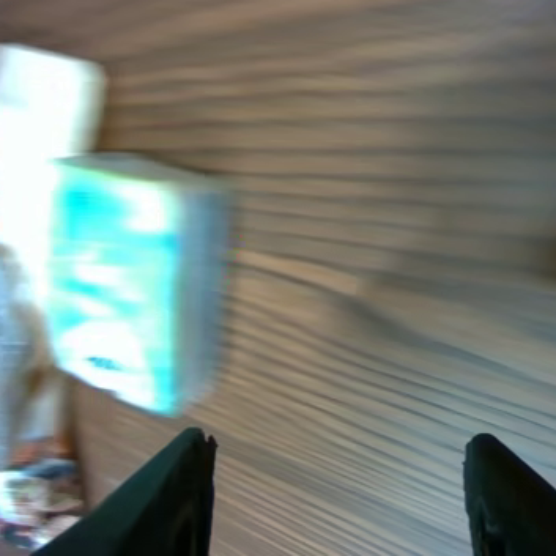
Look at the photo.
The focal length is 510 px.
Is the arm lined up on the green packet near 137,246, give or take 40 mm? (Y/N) N
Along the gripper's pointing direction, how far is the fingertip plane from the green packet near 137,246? 63 mm
